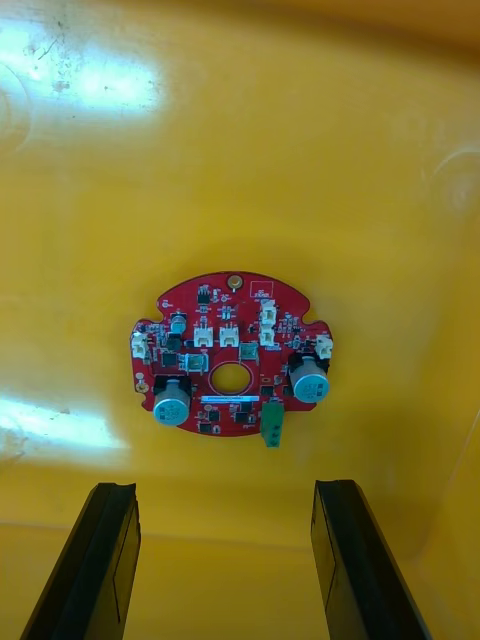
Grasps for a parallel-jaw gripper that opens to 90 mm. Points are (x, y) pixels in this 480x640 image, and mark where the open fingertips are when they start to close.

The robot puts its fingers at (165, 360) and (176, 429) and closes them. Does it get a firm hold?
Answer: Yes

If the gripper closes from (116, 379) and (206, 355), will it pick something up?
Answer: No

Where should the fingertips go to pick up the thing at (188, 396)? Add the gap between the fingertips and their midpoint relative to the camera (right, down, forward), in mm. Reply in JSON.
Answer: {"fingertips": [[127, 391], [214, 401]], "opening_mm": 41, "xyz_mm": [-28, 40, 184]}

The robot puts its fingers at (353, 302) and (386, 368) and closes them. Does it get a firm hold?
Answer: No

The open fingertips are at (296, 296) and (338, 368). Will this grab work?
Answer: No

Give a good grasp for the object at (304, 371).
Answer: [[292, 339], [333, 398]]

